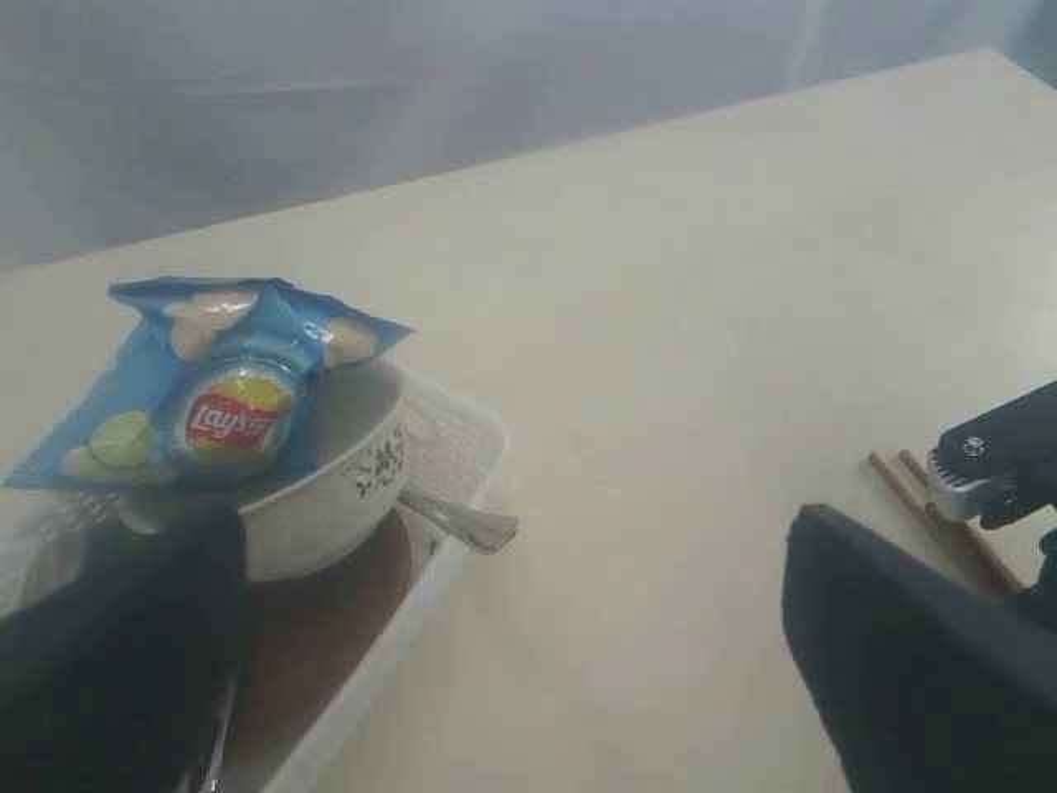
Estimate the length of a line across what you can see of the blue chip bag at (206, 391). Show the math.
True span ≈ 8.8 cm
Opposite edges: (205, 486), (209, 280)
Span in pixels = sqrt((209 - 205)^2 + (486 - 280)^2) = 206 px
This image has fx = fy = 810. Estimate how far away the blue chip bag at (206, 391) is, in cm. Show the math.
Depth = focal length * true span / span in pixels = 810 * 8.8 / 206 = 34.6 cm
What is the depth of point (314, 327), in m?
0.342
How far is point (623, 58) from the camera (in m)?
0.790
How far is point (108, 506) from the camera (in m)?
0.362
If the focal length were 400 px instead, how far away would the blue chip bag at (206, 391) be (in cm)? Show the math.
Depth = focal length * true span / span in pixels = 400 * 8.8 / 206 = 17.1 cm
